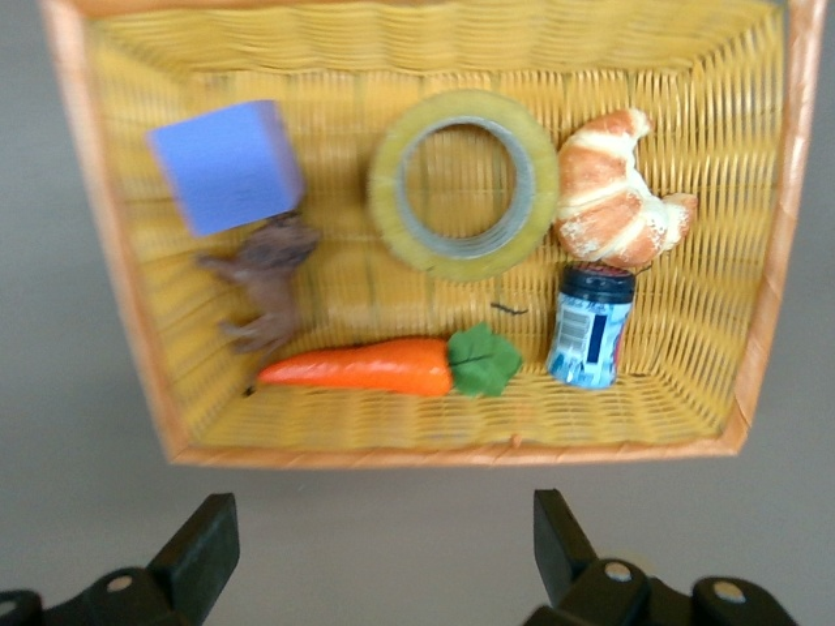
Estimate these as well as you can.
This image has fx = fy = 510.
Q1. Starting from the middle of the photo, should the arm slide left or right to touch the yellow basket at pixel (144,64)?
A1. Left

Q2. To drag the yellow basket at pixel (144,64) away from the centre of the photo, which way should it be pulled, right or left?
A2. Left

